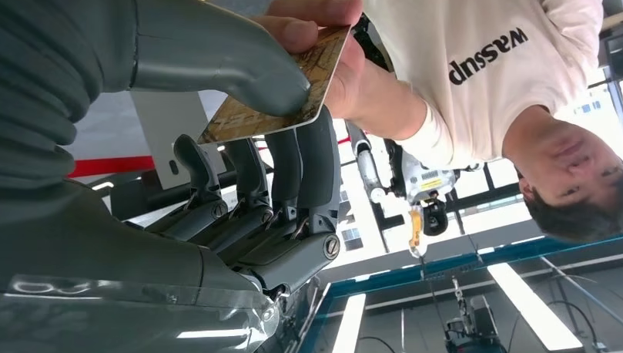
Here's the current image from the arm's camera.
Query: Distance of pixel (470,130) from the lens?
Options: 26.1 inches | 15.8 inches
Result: 26.1 inches
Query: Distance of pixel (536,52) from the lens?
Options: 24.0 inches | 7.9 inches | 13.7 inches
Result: 24.0 inches
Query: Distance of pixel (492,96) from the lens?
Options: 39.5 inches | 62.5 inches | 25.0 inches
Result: 25.0 inches
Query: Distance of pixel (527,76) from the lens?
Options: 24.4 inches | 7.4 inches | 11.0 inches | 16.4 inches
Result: 24.4 inches
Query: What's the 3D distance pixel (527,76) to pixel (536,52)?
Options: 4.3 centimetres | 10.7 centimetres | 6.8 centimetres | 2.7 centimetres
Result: 4.3 centimetres
